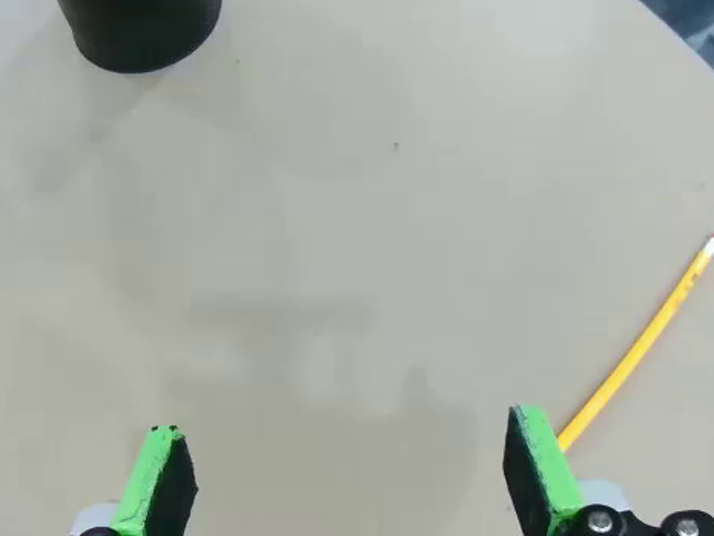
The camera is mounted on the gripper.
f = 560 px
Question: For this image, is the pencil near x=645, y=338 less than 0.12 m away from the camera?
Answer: no

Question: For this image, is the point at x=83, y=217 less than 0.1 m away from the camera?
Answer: no

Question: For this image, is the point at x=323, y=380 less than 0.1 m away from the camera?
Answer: no

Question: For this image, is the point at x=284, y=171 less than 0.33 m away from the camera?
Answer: yes

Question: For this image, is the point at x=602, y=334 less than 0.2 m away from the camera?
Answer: no

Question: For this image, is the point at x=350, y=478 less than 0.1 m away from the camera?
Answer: no

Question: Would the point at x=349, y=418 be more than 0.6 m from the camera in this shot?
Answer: no

